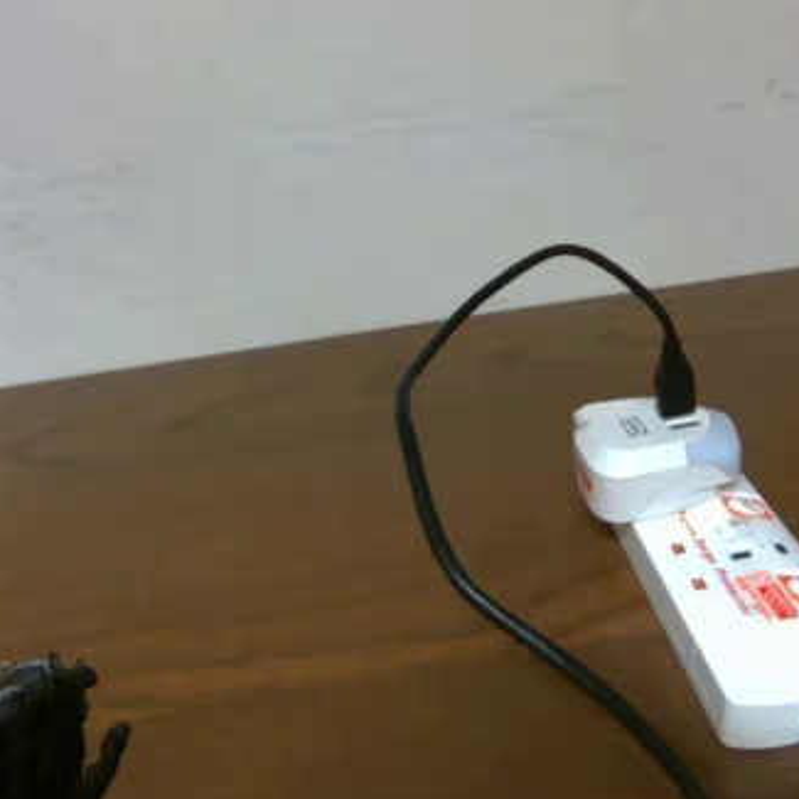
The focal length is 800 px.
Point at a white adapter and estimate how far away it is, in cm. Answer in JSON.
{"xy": [657, 463], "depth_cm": 33.8}
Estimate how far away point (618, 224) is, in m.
0.606
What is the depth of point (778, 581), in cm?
30.2
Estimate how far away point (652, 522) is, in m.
0.344
